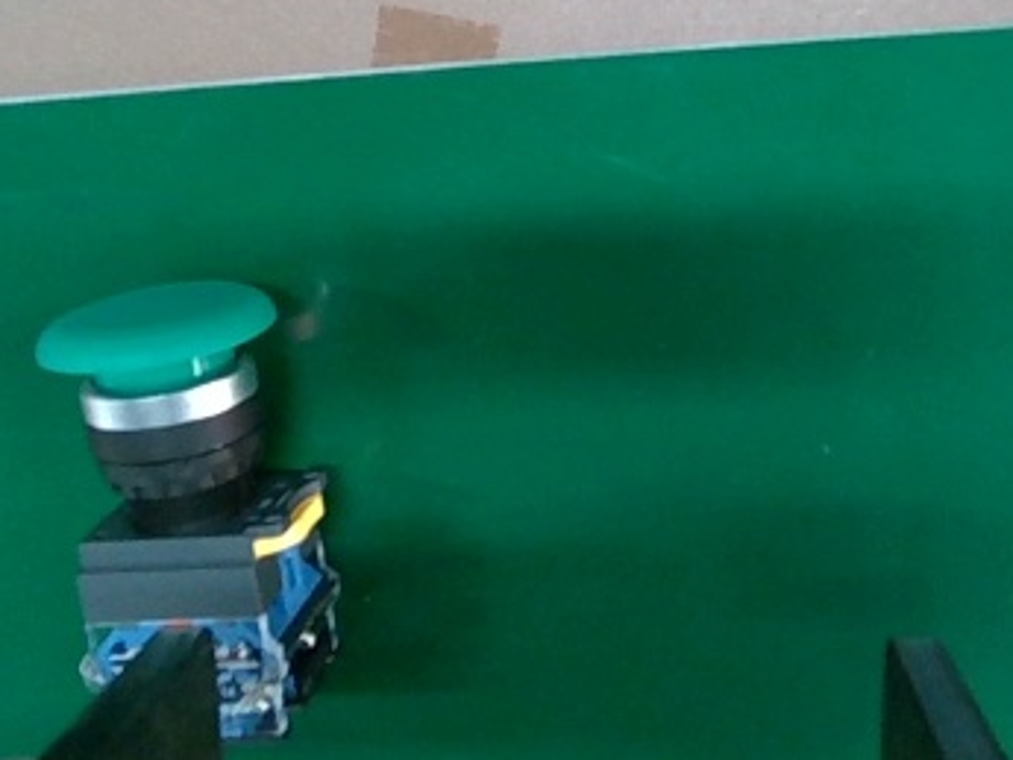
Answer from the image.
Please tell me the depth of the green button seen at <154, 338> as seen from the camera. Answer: 191 millimeters or so.
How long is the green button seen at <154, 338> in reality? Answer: Looks like 38 millimeters.
